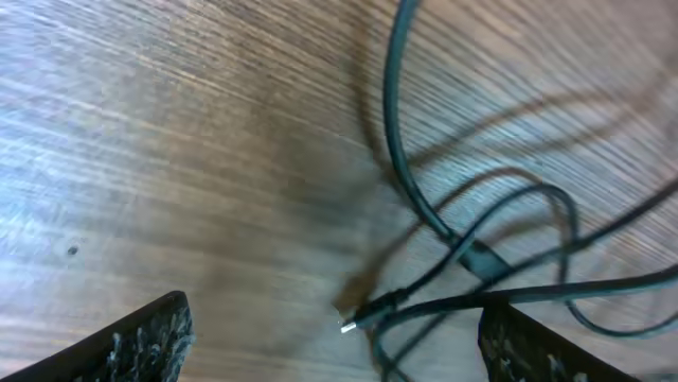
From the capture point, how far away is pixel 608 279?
17.9 centimetres

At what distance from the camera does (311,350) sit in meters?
0.137

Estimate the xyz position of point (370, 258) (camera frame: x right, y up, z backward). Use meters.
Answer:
(0.011, -0.024, -0.125)

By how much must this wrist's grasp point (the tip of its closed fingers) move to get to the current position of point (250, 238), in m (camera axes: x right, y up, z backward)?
(-0.027, 0.019, -0.012)

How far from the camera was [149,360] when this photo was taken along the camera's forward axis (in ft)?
0.256

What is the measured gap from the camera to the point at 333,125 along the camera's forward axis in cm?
9.9

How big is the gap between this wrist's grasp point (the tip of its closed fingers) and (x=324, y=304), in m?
0.034

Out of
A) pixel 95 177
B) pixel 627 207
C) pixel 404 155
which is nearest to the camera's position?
pixel 95 177

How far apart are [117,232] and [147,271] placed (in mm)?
15

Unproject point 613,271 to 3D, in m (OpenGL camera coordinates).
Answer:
(0.143, -0.041, -0.177)

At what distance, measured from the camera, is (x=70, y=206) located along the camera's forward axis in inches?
3.46

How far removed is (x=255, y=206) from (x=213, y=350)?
0.060m

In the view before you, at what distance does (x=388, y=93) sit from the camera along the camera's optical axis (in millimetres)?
100

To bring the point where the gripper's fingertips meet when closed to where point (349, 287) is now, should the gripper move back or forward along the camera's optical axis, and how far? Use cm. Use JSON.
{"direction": "forward", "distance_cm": 3.3}

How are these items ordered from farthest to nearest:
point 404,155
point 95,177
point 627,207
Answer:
point 627,207
point 404,155
point 95,177

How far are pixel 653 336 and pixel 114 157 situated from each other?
0.316m

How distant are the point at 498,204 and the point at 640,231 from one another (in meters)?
0.096

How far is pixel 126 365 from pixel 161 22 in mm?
74

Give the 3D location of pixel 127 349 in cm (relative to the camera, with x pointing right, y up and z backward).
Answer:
(-4.3, -3.2, -6.9)

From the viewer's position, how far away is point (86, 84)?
78mm

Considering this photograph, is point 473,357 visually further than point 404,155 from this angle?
Yes

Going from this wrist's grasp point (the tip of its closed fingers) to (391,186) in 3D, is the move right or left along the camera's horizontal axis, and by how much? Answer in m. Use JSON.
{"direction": "right", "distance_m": 0.018}

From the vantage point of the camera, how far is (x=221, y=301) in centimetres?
11.4

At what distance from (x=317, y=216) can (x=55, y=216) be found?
0.070 meters

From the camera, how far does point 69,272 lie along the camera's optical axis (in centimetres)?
9.5

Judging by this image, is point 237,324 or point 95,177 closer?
point 95,177

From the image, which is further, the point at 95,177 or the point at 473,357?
the point at 473,357
